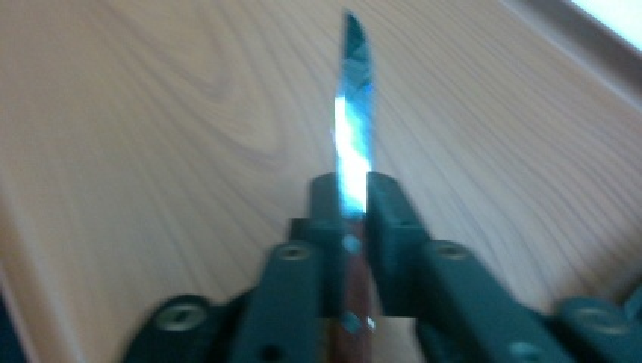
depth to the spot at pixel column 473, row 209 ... 13.2 cm
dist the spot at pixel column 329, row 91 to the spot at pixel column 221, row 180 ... 6.4 cm
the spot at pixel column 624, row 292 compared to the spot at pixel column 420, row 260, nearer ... the spot at pixel column 420, row 260
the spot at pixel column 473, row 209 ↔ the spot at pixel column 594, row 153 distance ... 5.5 cm
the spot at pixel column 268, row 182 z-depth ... 14.5 cm
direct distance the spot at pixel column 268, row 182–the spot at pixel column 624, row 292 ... 14.2 cm
